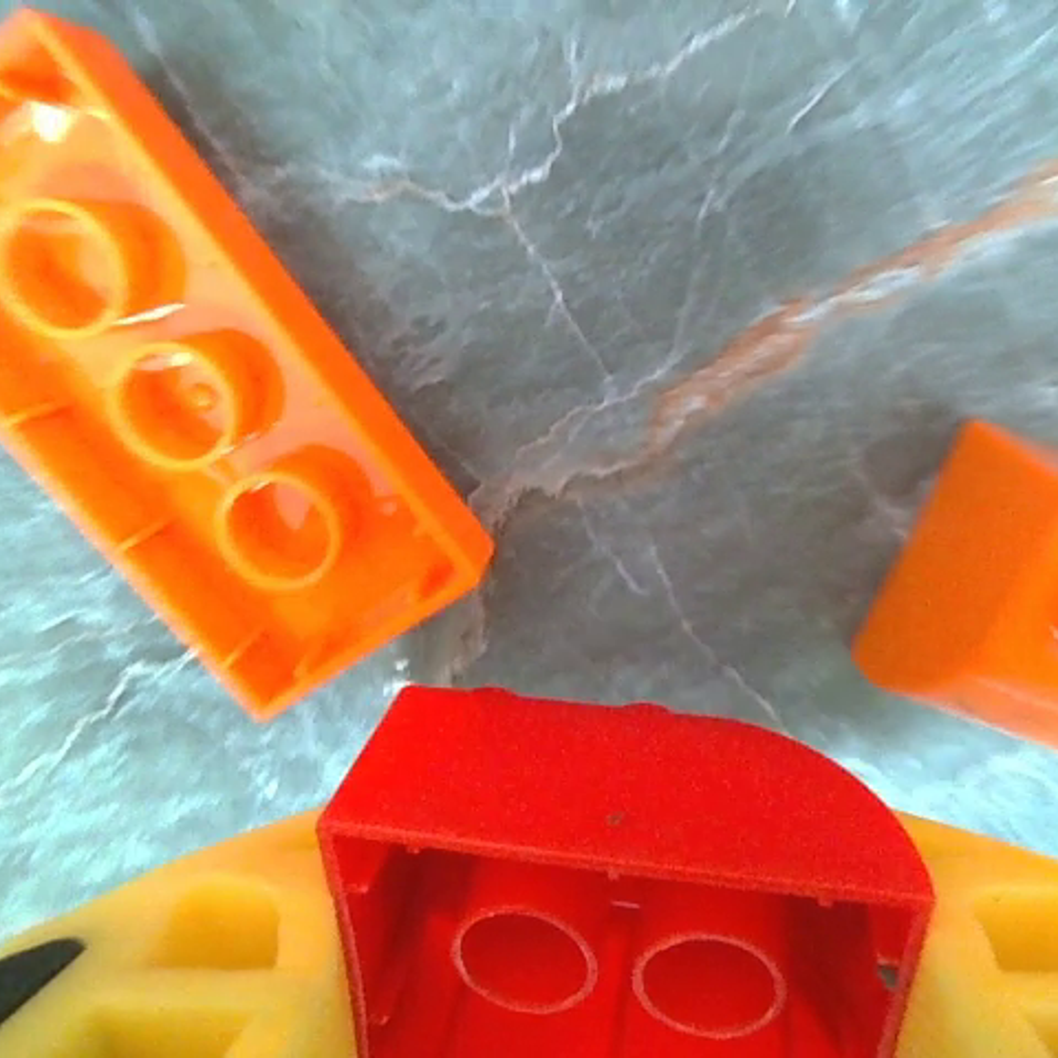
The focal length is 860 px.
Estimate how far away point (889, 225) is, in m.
0.088
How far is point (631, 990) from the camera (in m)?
0.074
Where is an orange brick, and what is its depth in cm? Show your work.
Position in the image: (109, 314)
Edge pixels: (26, 468), (283, 270)
Size in pixels = √((283 - 26)² + (468 - 270)²) = 324 px
Actual size ≈ 3.3 cm
Distance from the camera = focal length · actual size / size in pixels = 860 · 3.3 / 324 = 8.8 cm
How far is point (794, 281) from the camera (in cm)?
9.1
